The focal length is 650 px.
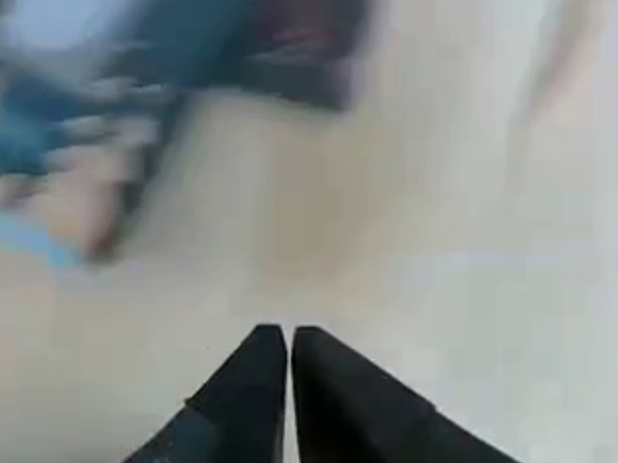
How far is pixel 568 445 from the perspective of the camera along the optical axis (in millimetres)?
150

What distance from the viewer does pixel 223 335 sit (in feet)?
0.445

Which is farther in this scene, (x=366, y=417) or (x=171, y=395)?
(x=171, y=395)

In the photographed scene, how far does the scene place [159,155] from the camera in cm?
12.6

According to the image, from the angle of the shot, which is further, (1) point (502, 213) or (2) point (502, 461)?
(1) point (502, 213)

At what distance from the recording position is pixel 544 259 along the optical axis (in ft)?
0.463

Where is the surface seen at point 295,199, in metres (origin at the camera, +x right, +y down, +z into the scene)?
(-0.003, -0.006, 0.132)

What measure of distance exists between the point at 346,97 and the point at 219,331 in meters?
0.054

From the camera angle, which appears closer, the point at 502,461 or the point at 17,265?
the point at 502,461

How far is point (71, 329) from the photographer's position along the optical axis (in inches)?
5.16

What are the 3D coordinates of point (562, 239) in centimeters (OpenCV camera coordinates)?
(5.1, 0.2, 14.1)

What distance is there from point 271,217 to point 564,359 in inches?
2.74

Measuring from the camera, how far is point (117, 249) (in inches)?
5.08

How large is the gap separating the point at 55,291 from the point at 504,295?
0.093 metres

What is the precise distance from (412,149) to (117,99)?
0.193 feet

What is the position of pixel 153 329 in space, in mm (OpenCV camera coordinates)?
(-33, 21, 133)

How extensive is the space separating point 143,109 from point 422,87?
0.054 m

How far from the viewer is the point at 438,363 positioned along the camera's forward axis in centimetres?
14.3

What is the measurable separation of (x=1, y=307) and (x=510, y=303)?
10.7 centimetres

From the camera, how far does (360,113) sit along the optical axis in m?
0.130

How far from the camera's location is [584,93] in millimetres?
135
